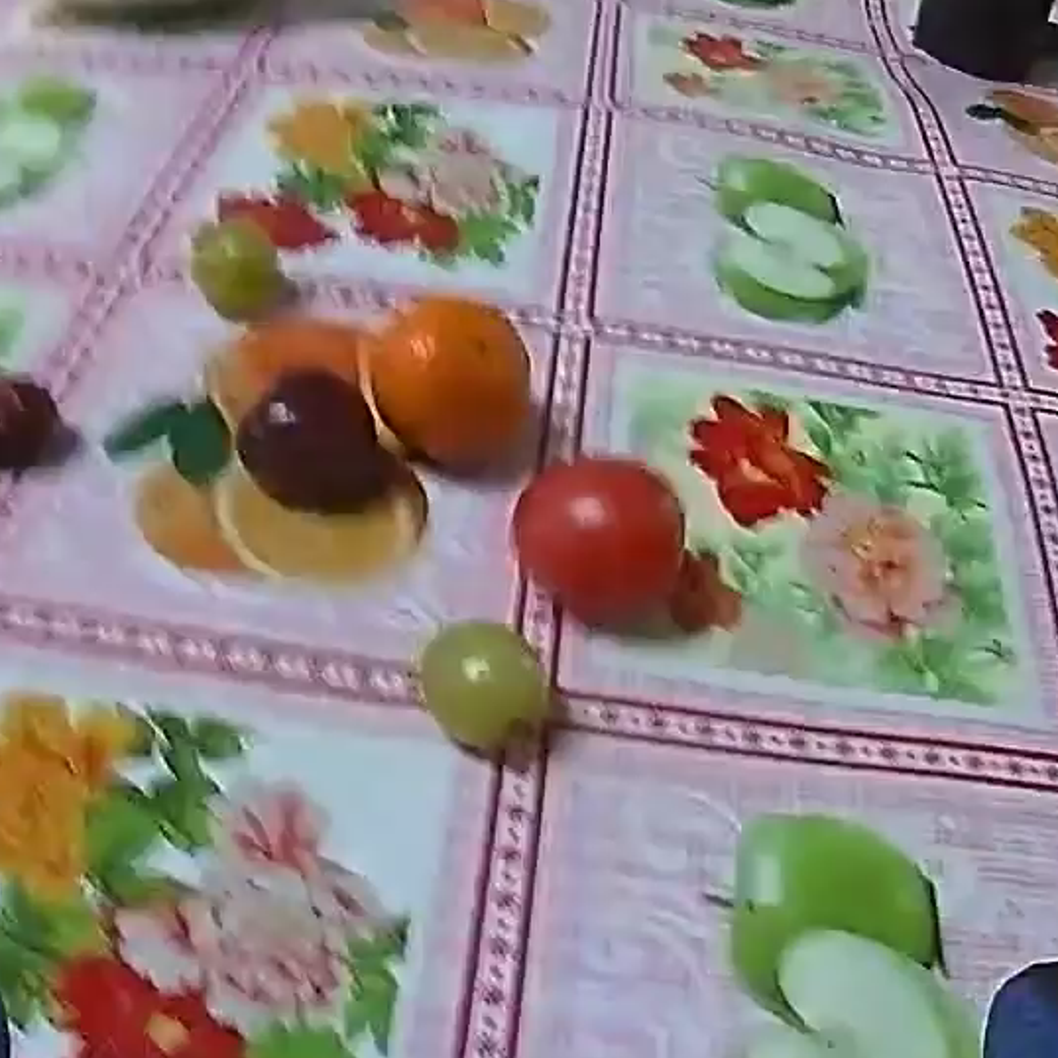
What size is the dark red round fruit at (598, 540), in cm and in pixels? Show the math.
Physical span ~ 3.4 cm
Edge pixels: (514, 540), (685, 540)
Span in the image = 685 - 514 = 171 px
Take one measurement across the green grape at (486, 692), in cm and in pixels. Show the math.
Physical span ~ 2.3 cm
Edge pixels: (447, 626), (512, 736)
Span in the image = sqrt((512 - 447)**2 + (736 - 626)**2) = 128 px
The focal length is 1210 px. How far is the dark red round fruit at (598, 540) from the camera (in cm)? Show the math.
Distance = focal length * physical span / span in the image = 1210 * 3.4 / 171 = 24.1 cm
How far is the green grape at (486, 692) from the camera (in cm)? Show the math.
Distance = focal length * physical span / span in the image = 1210 * 2.3 / 128 = 21.7 cm
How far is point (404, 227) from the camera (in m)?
0.33
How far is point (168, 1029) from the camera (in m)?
0.18
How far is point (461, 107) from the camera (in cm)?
37.9
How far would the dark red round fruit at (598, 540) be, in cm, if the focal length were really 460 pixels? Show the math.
Distance = focal length * physical span / span in the image = 460 * 3.4 / 171 = 9.1 cm
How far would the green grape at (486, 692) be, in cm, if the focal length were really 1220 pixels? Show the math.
Distance = focal length * physical span / span in the image = 1220 * 2.3 / 128 = 21.9 cm
